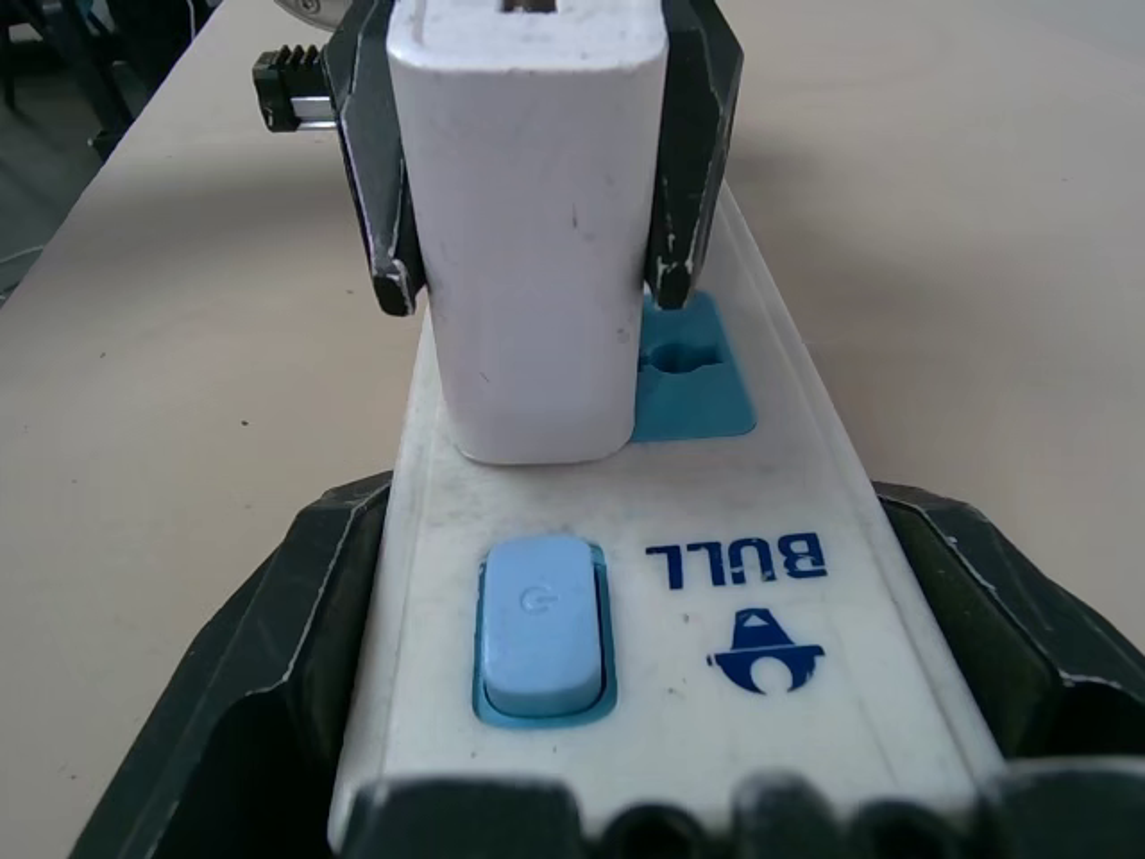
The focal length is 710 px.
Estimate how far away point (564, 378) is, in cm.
7.9
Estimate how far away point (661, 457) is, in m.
0.086
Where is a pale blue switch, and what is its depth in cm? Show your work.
Position in the image: (542, 670)
Opposite edges: (532, 537), (545, 717)
Apparent size = sqrt((545 - 532)^2 + (717 - 537)^2) = 180 px
Real size ≈ 1.8 cm
Depth = focal length * real size / apparent size = 710 * 1.8 / 180 = 7.1 cm
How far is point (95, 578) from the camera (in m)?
0.121
